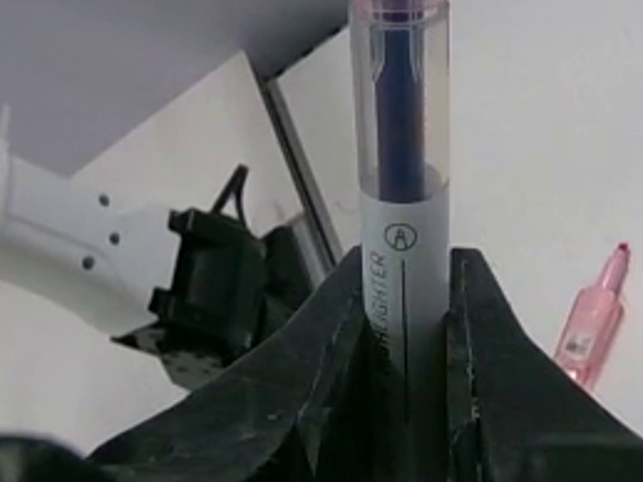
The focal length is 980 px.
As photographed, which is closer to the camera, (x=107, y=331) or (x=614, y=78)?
(x=107, y=331)

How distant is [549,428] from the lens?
8.0 cm

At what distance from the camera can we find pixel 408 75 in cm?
10.2

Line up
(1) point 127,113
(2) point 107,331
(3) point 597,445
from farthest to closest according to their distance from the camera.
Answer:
(1) point 127,113 > (2) point 107,331 > (3) point 597,445

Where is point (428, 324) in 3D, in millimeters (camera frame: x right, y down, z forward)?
(13, 10, 115)

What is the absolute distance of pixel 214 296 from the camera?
552 millimetres

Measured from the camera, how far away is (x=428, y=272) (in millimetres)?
112

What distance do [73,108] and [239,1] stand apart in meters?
0.166

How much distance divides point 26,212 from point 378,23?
423mm

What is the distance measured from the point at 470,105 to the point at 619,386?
0.237 meters

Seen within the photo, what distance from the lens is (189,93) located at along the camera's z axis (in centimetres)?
84.9

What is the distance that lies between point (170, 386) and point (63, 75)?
273mm

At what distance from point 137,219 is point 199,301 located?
5.5 centimetres

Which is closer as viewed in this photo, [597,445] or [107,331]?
[597,445]

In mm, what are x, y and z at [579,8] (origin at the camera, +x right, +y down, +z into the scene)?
(180, -162, 655)

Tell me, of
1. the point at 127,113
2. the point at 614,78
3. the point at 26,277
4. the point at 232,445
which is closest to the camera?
the point at 232,445

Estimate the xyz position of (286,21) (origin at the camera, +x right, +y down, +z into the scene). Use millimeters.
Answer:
(-29, -187, 825)

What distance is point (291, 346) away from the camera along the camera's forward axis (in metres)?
0.104

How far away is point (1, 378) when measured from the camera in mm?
828

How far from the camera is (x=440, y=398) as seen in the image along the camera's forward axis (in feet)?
0.290

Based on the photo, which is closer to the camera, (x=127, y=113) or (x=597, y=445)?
(x=597, y=445)

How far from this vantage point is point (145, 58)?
81.8 centimetres
